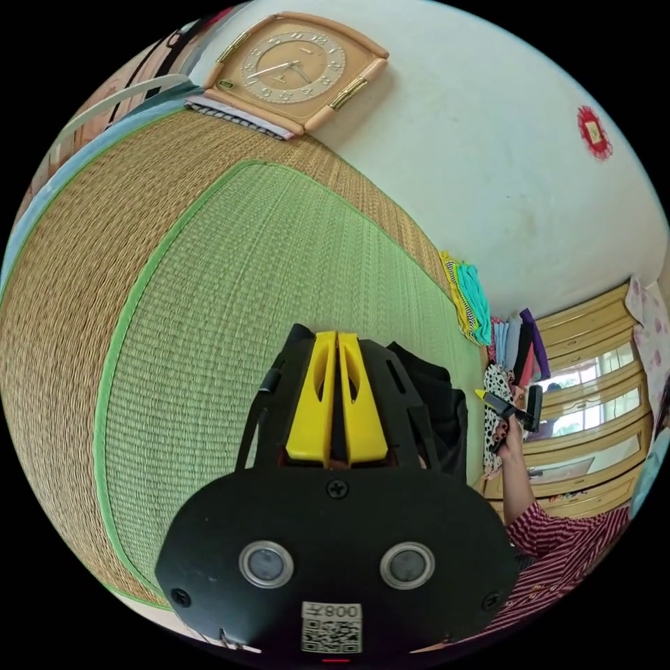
Which is farther from the spot the photo was taken from, the surface at (x=237, y=248) or the surface at (x=342, y=201)?
A. the surface at (x=237, y=248) B. the surface at (x=342, y=201)
B
Which is farther from the spot the photo was taken from, the surface at (x=229, y=206) or the surface at (x=384, y=317)?
A. the surface at (x=384, y=317) B. the surface at (x=229, y=206)
A
Which is farther from the spot the photo was taken from, the surface at (x=222, y=269) or the surface at (x=428, y=222)?
A. the surface at (x=222, y=269) B. the surface at (x=428, y=222)
B
